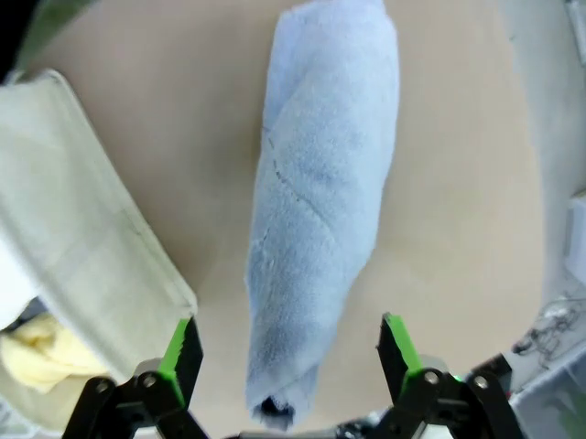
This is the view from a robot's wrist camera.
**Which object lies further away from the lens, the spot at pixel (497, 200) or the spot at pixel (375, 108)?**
spot at pixel (497, 200)

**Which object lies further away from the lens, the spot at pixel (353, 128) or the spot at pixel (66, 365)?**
spot at pixel (66, 365)

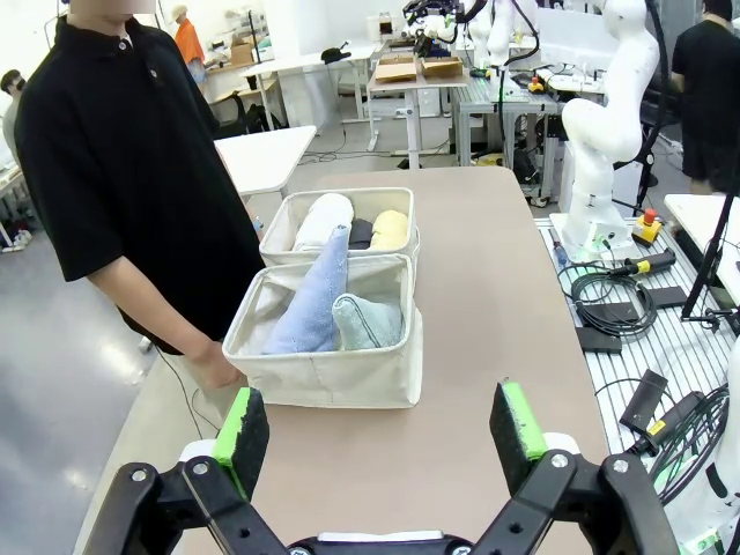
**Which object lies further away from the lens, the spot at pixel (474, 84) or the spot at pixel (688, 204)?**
spot at pixel (474, 84)

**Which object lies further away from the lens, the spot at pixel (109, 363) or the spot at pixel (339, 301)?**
spot at pixel (109, 363)

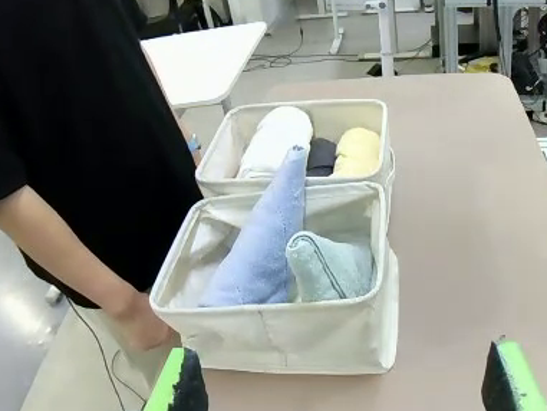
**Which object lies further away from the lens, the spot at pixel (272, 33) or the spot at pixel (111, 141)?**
spot at pixel (272, 33)

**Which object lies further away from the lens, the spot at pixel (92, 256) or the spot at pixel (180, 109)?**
spot at pixel (180, 109)

